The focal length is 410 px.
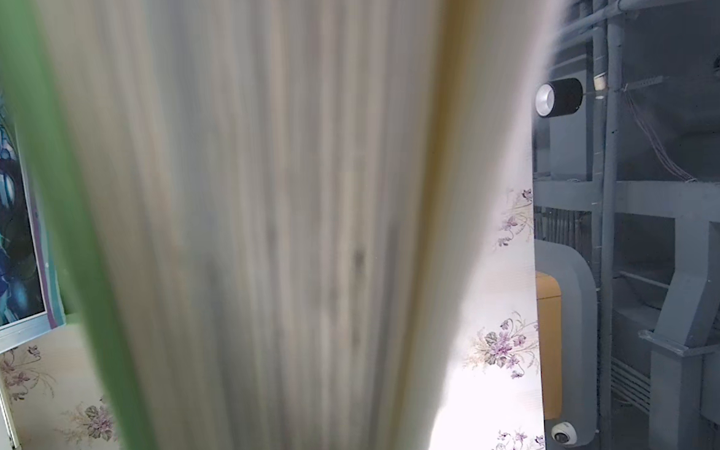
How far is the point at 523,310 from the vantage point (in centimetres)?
83.7

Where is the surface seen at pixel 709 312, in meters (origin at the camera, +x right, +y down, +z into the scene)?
(1.526, 0.380, 2.154)

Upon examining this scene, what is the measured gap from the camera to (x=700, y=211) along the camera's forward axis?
2.107 m

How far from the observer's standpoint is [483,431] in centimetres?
84.2

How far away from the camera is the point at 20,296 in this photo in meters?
0.234

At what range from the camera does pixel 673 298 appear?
2.204 meters

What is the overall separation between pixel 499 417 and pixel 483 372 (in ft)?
0.307

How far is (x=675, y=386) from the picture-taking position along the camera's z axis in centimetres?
219.2

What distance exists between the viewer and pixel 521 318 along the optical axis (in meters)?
0.838

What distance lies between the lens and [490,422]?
84.3 cm

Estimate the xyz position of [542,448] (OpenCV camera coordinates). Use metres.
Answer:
(0.350, 0.417, 0.869)

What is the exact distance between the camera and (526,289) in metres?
0.834

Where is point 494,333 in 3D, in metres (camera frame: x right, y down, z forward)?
(0.244, 0.194, 0.829)
